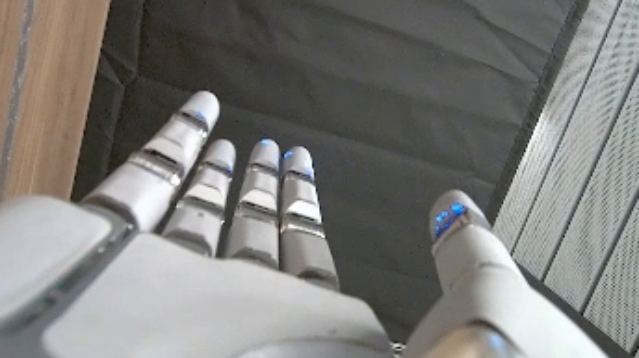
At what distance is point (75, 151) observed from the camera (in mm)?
696

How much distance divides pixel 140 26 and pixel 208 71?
0.126m

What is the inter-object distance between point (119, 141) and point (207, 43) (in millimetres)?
221

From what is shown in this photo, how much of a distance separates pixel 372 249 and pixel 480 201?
0.807 ft

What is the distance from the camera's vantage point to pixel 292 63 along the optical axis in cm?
73.4

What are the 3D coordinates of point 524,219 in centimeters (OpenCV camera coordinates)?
(87.0, 15.7, 176.9)

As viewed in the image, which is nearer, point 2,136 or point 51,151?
point 2,136

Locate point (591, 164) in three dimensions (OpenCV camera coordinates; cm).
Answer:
(99.5, -5.2, 151.9)

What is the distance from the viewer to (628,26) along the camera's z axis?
59.12 inches

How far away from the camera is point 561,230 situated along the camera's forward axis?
157.5 cm

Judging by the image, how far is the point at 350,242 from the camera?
0.848 m

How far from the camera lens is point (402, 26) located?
29.51 inches

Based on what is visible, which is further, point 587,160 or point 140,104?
point 587,160

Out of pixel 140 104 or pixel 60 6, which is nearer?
pixel 60 6

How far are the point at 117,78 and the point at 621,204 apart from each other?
1524 millimetres

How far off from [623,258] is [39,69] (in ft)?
5.222

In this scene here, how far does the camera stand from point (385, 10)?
2.415 feet

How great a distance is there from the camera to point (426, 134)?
81.2 centimetres

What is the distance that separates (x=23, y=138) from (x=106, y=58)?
0.762 ft

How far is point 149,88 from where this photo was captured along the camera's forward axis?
70.8cm

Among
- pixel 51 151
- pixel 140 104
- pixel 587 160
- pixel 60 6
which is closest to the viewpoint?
pixel 60 6

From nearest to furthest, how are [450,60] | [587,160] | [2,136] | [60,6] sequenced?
[2,136], [60,6], [450,60], [587,160]

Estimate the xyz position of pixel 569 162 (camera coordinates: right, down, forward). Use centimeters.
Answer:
(97.3, -6.3, 161.7)
